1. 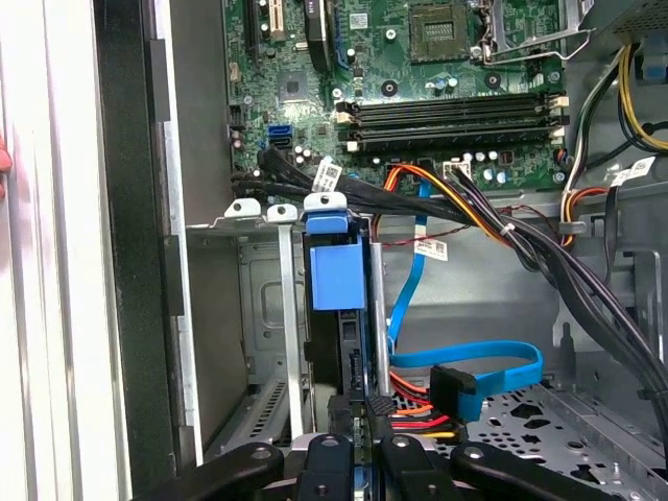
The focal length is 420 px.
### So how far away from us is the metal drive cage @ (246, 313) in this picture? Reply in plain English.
About 33.1 cm.

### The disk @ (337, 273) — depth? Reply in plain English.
It's about 17.1 cm away.

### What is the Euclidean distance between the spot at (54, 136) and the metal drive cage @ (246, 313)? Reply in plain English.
I get 22.0 cm.

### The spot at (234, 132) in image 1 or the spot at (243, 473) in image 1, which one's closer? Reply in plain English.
The spot at (243, 473) in image 1 is the nearer one.

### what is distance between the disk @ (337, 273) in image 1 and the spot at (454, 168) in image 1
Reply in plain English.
That's roughly 15.2 cm.

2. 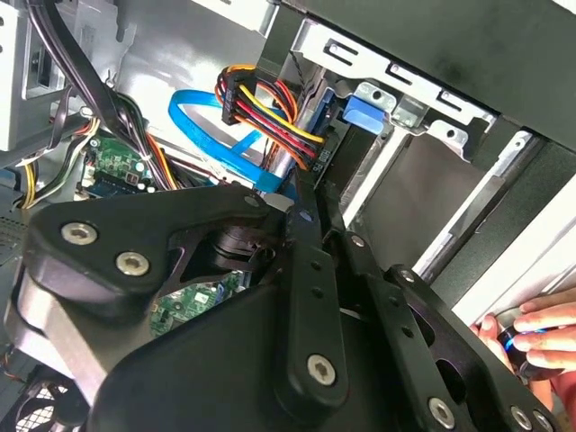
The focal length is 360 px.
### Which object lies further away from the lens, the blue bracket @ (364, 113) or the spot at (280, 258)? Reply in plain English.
My answer is the blue bracket @ (364, 113).

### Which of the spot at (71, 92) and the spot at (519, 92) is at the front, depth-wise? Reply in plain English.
The spot at (519, 92) is closest.

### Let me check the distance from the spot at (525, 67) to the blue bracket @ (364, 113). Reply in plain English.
About 5.7 cm.

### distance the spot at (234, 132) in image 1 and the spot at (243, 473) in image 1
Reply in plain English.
Best guess: 25.8 cm.

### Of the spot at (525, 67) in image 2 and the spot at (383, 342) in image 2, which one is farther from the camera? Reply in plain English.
The spot at (525, 67) in image 2 is farther.

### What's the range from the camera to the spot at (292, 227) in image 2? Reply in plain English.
Approximately 10.8 cm.

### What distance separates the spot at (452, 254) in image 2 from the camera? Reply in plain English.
It's about 16.2 cm away.

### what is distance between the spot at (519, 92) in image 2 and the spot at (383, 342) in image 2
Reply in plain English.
Roughly 10.7 cm.

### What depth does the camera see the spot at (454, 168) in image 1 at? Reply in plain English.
The spot at (454, 168) in image 1 sits about 28.1 cm away.

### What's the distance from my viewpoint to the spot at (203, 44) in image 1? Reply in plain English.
Looks like 26.1 cm.

